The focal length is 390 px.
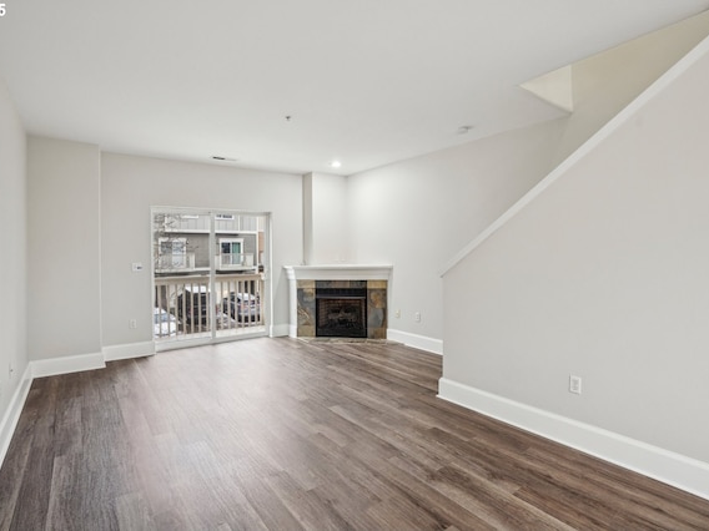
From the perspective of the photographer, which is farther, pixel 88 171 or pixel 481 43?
pixel 88 171

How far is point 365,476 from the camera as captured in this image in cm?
238

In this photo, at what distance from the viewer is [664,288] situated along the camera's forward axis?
2338 mm

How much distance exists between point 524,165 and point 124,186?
16.6 ft

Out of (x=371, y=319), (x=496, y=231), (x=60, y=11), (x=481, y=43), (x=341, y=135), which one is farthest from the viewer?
(x=371, y=319)

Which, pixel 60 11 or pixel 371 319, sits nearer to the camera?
pixel 60 11

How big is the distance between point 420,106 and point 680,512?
3385mm

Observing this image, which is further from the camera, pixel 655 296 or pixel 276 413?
pixel 276 413

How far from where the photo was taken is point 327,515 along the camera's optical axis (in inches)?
79.8

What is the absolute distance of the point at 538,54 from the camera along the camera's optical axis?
273cm

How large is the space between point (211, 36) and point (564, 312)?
2994 millimetres

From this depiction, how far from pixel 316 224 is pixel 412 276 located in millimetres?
1905

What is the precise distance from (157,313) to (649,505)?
5.75 m

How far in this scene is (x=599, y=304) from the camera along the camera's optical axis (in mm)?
2602

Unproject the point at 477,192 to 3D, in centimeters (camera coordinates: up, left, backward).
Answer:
(91, -153, -484)

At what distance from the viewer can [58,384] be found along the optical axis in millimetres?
4119

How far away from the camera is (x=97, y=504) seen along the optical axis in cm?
214

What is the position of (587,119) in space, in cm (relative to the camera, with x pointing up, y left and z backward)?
(143, -227, -381)

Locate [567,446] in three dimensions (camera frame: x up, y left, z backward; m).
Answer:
(-1.27, -1.48, -2.72)

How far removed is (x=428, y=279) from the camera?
5.41 metres

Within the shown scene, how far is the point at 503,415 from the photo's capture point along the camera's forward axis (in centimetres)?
314

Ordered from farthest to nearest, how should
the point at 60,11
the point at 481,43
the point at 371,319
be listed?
1. the point at 371,319
2. the point at 481,43
3. the point at 60,11

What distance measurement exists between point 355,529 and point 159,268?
481 cm
